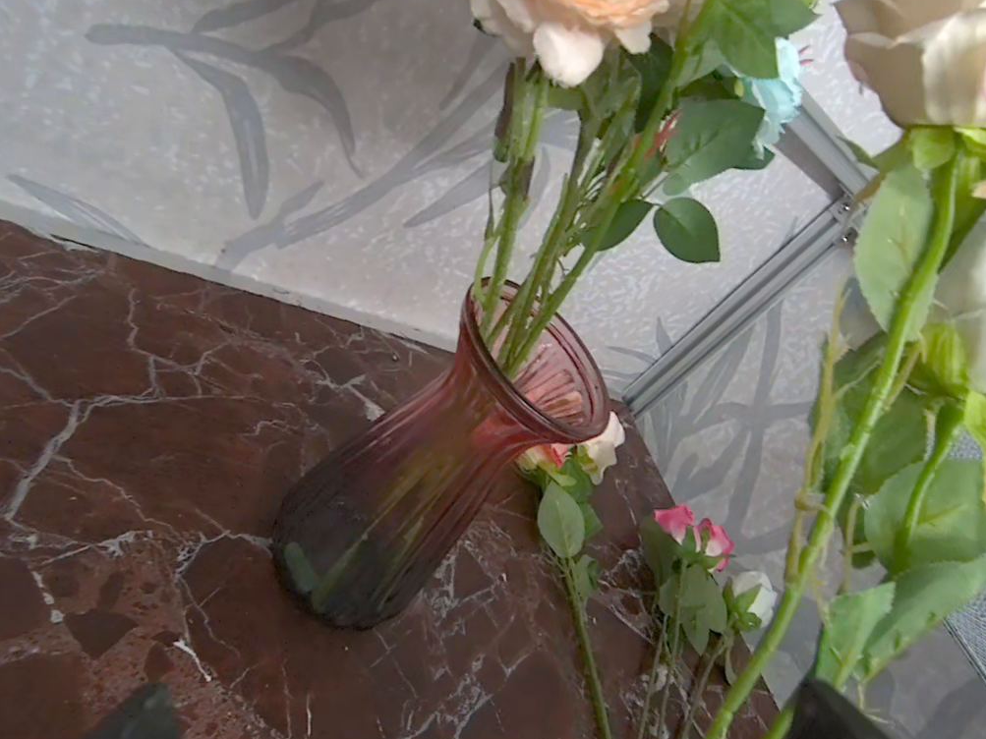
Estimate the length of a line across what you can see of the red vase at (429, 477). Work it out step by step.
True span ≈ 22.2 cm
Edges: (310, 611), (566, 325)
Apparent span = √((566 - 310)² + (611 - 325)²) = 384 px
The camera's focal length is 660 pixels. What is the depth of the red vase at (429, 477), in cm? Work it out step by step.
Distance from the camera = focal length × true span / apparent span = 660 × 22.2 / 384 = 38.2 cm
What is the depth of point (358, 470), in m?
0.384
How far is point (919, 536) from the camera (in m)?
0.226
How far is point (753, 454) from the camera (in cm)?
84.8
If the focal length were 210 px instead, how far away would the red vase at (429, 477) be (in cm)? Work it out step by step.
Distance from the camera = focal length × true span / apparent span = 210 × 22.2 / 384 = 12.1 cm
